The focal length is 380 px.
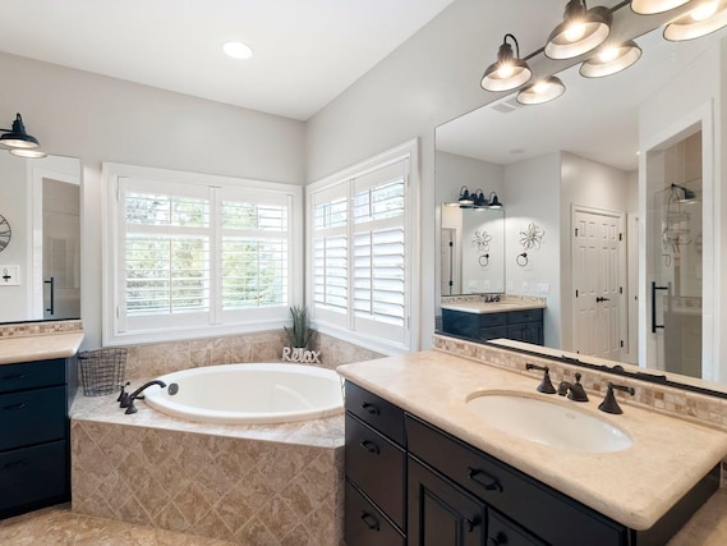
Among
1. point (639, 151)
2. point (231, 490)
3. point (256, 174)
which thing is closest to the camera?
point (639, 151)

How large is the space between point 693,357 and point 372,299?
5.74 feet

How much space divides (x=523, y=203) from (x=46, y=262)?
9.88 feet

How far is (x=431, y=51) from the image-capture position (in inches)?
84.3

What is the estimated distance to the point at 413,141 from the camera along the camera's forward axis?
2.26 meters

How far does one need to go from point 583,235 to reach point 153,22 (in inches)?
98.7

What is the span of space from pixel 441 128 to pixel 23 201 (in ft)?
8.99

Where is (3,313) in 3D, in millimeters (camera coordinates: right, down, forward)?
(-2350, 267, 2425)

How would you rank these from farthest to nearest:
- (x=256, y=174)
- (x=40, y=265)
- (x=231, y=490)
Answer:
1. (x=256, y=174)
2. (x=40, y=265)
3. (x=231, y=490)

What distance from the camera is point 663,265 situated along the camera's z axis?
50.8 inches

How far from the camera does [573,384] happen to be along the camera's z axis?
1395mm

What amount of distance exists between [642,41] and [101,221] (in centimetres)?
321

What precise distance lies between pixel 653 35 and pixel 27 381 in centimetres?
323

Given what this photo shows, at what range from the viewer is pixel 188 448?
1.98 meters

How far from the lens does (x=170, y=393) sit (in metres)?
2.58

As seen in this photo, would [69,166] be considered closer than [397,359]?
No

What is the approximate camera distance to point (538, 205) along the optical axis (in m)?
1.71

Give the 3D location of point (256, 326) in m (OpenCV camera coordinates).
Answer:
(-0.95, 0.48, 3.34)

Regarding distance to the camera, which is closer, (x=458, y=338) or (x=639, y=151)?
(x=639, y=151)

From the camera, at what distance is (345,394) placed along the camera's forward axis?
5.92ft

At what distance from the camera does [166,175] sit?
2.93 m

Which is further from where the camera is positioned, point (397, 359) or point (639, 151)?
point (397, 359)

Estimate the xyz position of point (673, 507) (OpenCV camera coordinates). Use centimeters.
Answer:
(72, 54, 88)
